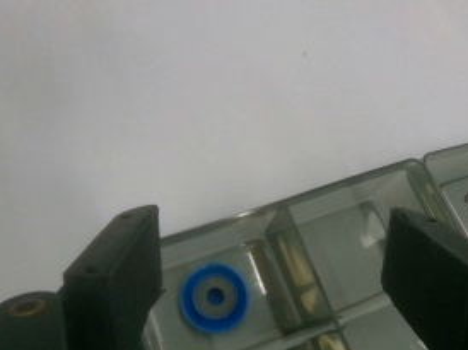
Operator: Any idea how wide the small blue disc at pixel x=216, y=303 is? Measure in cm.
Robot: 2.8
